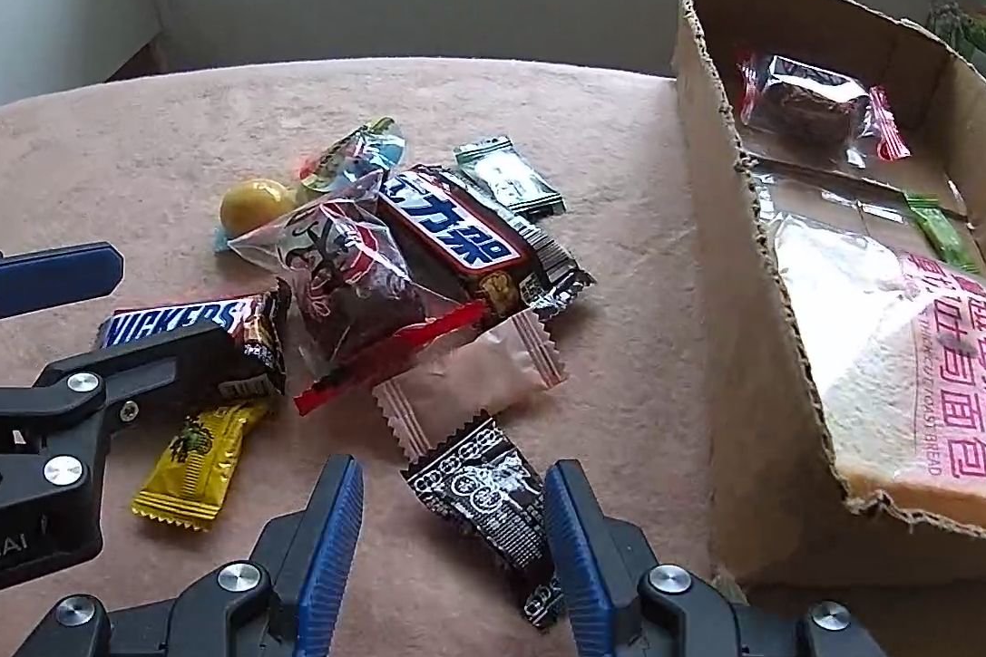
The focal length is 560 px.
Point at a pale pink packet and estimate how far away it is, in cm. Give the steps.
Pixel: (512, 361)
Edge pixels: (390, 425), (552, 340)
Size in the image = √((552 - 390)² + (425 - 340)²) = 183 px
True size ≈ 4.9 cm
Distance from the camera = focal length × true size / size in the image = 560 × 4.9 / 183 = 15.0 cm
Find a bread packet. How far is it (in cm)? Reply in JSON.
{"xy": [905, 357], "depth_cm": 10.0}
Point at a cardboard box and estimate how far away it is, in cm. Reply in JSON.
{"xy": [785, 516], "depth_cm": 8.4}
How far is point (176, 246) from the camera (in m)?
0.198
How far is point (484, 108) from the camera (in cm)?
23.7
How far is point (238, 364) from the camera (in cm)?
14.5
